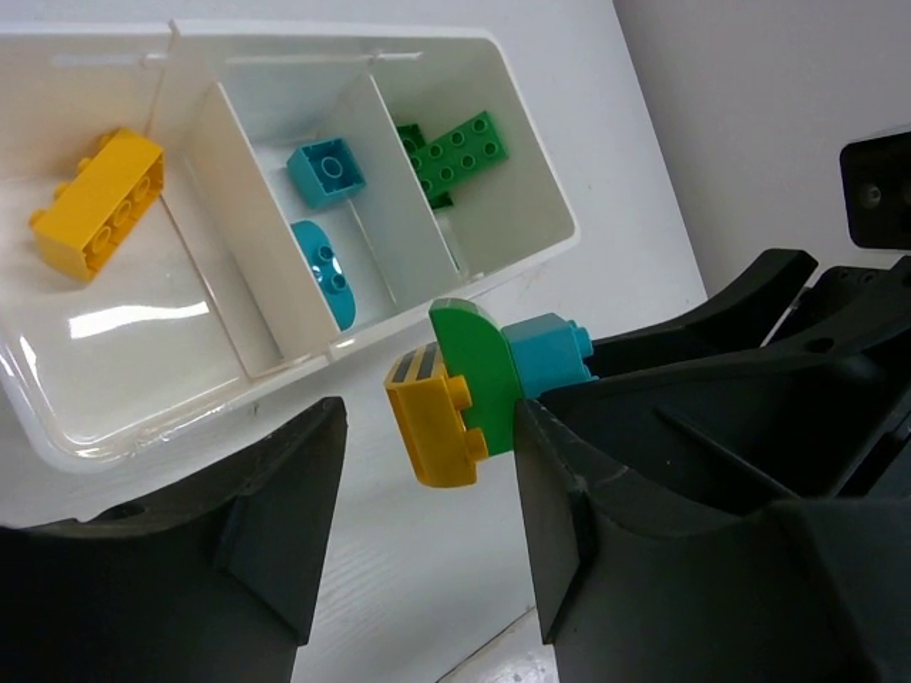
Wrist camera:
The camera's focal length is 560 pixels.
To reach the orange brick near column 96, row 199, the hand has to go left.
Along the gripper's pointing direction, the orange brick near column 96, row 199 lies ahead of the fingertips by 11.2 centimetres.
